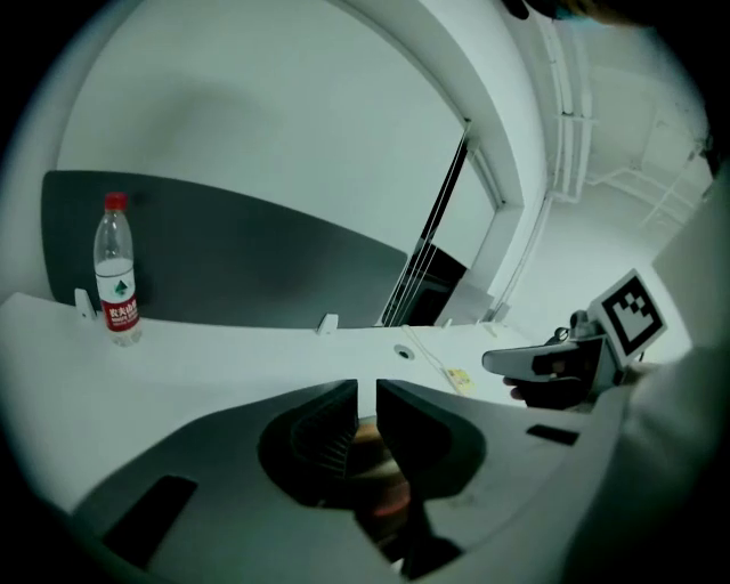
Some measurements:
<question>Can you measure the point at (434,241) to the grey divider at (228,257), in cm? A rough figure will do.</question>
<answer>88</answer>
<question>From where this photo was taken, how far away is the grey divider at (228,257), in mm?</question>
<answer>227</answer>
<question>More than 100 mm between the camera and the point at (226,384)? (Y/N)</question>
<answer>Y</answer>
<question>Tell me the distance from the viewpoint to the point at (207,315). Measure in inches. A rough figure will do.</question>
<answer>10</answer>
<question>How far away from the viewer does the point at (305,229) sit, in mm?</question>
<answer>273</answer>
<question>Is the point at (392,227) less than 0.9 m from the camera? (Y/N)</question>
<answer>Y</answer>
